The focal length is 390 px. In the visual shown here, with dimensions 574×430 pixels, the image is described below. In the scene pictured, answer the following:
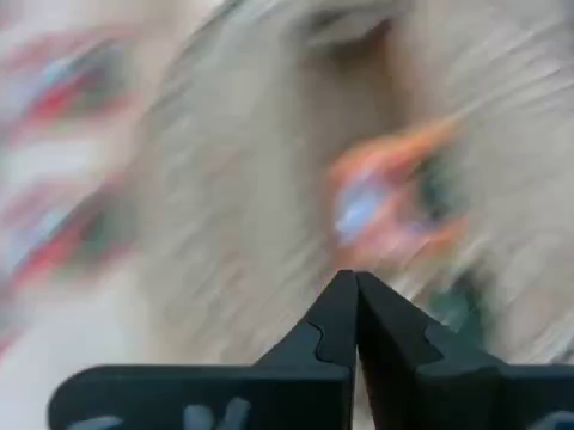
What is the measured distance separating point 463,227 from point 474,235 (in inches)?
0.40

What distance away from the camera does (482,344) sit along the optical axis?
267 millimetres

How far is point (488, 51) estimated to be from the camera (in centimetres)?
29.8

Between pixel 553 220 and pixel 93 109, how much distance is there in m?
0.35

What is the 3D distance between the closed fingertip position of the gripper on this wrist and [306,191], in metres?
0.18

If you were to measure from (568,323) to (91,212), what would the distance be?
0.35m

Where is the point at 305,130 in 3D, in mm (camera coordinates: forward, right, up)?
(291, 14, 63)

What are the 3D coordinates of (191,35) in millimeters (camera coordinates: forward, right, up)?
(306, -73, 139)

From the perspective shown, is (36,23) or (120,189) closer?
(120,189)

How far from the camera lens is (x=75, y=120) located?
0.30 m

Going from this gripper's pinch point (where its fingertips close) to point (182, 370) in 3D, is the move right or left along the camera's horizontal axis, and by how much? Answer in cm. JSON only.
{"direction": "left", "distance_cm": 2.9}

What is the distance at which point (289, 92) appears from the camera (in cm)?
29.6

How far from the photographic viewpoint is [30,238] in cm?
28.3

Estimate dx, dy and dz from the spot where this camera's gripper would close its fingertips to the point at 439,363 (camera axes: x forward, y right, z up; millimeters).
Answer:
(-51, 4, -3)

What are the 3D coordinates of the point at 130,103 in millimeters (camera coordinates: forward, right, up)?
(299, -116, 83)

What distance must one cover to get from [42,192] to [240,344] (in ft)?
0.58

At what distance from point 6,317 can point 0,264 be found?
0.119ft

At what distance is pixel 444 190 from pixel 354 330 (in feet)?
0.79

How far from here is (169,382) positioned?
0.04 meters

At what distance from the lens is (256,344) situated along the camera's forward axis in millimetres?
269

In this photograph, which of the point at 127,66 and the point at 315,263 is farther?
the point at 127,66

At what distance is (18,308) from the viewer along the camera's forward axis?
27.8 centimetres

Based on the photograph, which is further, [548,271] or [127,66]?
[127,66]

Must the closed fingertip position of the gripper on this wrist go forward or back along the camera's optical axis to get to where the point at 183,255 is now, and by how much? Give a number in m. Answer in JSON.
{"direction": "forward", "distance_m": 0.170}

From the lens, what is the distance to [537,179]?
0.28 m
